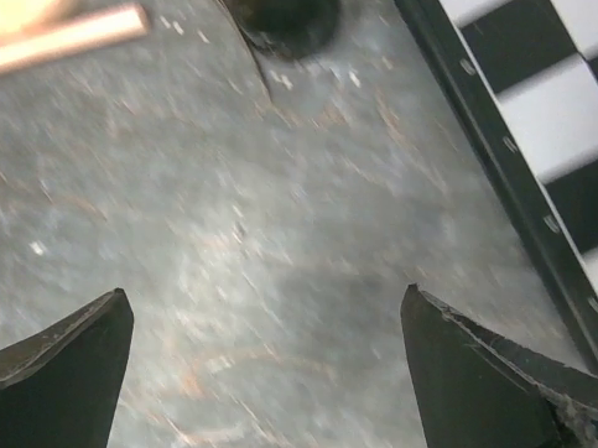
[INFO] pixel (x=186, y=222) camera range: 25.7cm.
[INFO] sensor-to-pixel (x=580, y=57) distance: 21.4cm.
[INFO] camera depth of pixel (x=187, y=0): 25.9cm.
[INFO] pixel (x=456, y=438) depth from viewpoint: 10.6cm.
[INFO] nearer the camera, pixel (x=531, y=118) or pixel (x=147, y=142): Pixel (x=531, y=118).
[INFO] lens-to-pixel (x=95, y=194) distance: 26.4cm.
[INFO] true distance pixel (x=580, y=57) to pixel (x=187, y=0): 17.4cm.
